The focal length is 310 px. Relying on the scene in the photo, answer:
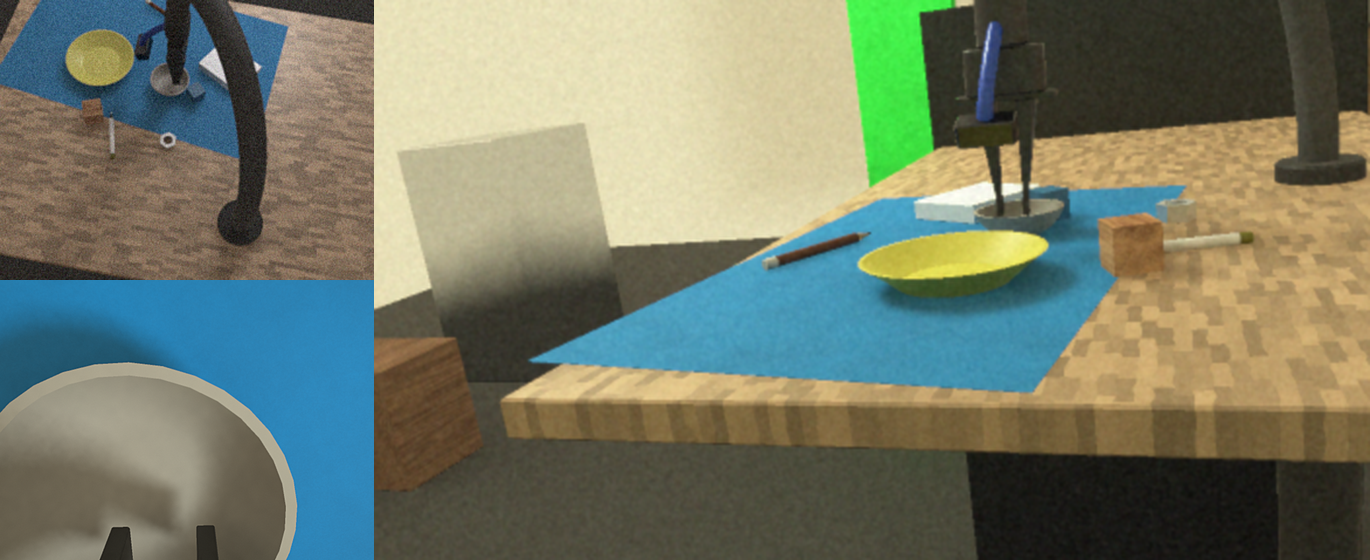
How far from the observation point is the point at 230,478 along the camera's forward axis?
0.329 feet

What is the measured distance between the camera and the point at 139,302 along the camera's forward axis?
0.091 metres

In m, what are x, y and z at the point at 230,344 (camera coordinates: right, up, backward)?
(0.013, 0.023, -0.095)

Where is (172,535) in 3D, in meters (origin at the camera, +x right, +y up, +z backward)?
(-0.005, -0.042, -0.111)

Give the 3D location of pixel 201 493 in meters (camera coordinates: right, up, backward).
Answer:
(0.005, -0.025, -0.106)

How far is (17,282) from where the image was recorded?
0.089 meters

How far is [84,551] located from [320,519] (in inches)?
3.37

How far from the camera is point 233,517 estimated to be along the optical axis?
0.336 ft

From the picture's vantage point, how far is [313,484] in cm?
11.0

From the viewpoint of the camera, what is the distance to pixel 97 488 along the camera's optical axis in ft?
0.345

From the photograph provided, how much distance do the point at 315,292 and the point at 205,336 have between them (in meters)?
0.034

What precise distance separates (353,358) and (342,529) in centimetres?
6.4

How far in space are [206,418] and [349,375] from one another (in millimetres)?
49

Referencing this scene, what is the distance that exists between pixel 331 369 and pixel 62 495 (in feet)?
0.317

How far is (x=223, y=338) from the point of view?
0.309 ft

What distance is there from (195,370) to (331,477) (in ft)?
0.200

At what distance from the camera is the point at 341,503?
11.3cm

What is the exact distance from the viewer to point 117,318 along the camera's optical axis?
92mm
